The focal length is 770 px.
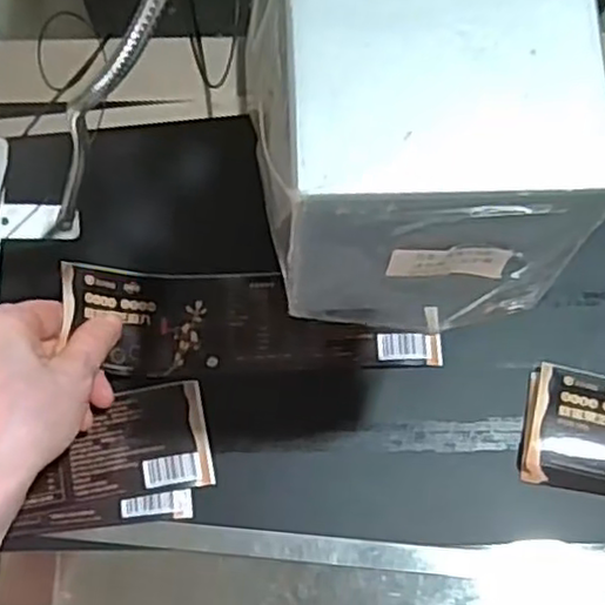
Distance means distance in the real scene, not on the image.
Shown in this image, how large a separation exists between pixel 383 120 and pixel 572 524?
0.305 m

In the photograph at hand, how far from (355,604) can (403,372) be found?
0.140m

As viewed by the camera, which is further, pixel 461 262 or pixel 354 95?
pixel 461 262

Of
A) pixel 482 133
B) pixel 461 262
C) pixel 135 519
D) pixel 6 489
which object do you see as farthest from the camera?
pixel 135 519

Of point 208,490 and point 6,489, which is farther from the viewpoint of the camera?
point 208,490

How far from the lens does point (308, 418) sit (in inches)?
18.30

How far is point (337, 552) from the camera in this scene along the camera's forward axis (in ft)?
1.432

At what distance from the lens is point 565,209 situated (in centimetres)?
23.3

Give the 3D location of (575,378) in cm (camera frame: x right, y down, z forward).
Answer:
(16.4, 4.7, 46.1)

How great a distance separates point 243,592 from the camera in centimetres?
42.5

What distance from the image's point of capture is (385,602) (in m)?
0.424

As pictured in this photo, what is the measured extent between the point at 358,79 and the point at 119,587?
0.352 metres

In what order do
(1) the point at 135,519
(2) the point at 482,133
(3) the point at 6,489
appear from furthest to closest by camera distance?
1. (1) the point at 135,519
2. (3) the point at 6,489
3. (2) the point at 482,133

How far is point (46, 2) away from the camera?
104.7cm

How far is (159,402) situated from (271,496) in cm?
8.8

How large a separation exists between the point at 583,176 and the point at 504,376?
0.258 metres

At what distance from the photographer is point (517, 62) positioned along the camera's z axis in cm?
24.1

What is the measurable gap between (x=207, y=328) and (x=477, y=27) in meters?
0.282

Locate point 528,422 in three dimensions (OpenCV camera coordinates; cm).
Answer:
(13.4, 7.2, 45.2)

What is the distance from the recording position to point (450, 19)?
0.243 m

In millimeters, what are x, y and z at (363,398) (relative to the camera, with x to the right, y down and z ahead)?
(37, 59, 467)

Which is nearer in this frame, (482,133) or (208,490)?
(482,133)

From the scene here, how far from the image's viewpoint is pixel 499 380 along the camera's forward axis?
1.536 ft
